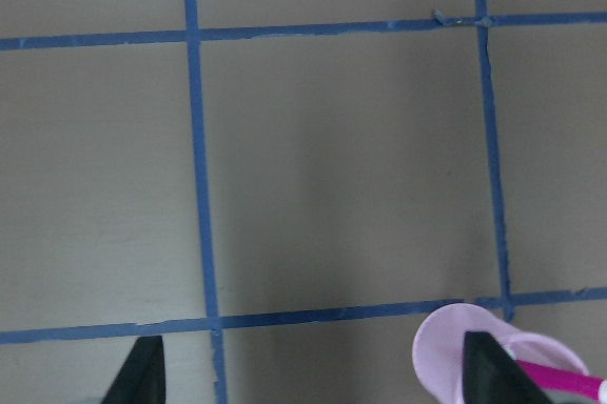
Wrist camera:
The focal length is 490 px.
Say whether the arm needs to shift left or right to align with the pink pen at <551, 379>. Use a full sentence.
Compared with the jaws, the pink pen at <551, 379> is off to the right.

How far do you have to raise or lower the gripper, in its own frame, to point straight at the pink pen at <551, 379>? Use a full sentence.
The up/down offset of the pink pen at <551, 379> from the tool axis, in the gripper's frame, is 9.6 centimetres down.

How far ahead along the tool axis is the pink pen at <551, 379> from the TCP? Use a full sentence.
Depth-wise, along the approach, the pink pen at <551, 379> lies in front of the fingers by 14.5 centimetres.

